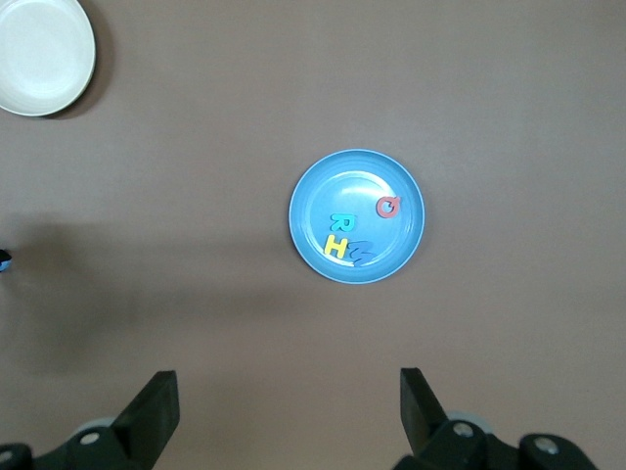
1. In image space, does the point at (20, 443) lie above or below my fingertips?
below
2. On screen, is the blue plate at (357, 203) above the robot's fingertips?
yes
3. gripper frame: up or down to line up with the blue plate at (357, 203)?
up
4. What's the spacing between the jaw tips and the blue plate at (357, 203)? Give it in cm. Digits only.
42.6
